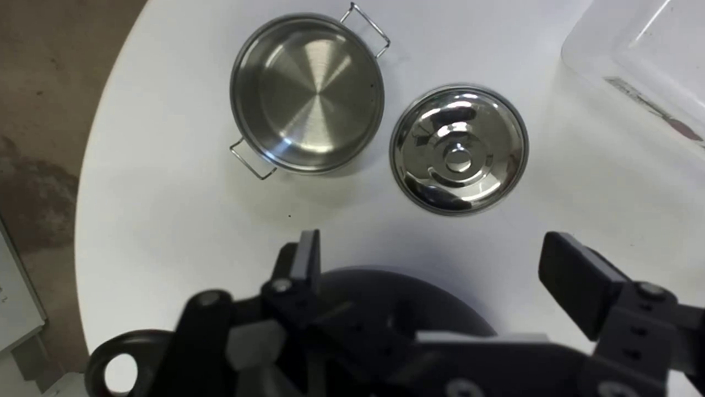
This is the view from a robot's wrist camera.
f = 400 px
How broad is the small round shiny steel lid?
Answer: Roughly 9.4 cm
I want to know how far the small steel pot at (307, 86) is from the camera.
Answer: Roughly 29.0 cm
Work out how far the small steel pot at (307, 86) is from the small round shiny steel lid at (459, 149).
Answer: Roughly 11.7 cm
